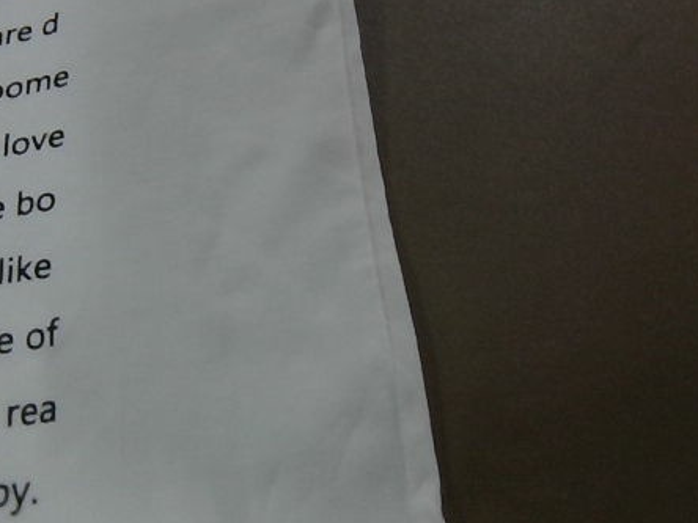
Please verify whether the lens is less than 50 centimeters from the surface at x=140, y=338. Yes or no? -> Yes.
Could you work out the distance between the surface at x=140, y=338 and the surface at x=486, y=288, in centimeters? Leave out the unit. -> 10.0
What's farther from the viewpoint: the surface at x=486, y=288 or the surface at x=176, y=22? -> surface at x=176, y=22
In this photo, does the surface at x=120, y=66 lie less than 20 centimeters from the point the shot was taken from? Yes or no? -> No.
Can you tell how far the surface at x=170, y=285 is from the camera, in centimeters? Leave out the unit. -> 21.3
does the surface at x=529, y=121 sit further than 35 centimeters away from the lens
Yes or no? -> No.
